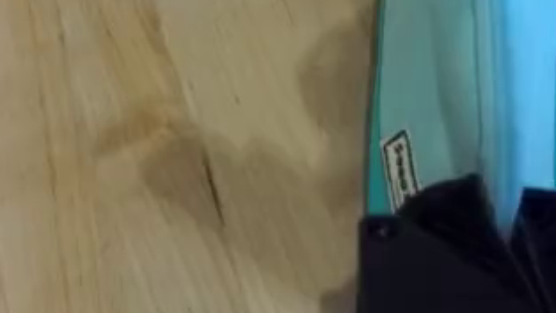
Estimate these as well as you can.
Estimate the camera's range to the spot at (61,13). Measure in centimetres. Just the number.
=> 33.8
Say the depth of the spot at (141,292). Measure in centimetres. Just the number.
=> 27.9
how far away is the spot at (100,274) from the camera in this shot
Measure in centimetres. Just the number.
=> 28.4
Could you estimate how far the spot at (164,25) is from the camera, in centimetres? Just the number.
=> 33.0
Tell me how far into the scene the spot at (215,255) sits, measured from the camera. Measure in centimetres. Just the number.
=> 28.2
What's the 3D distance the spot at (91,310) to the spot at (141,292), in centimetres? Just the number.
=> 2.1
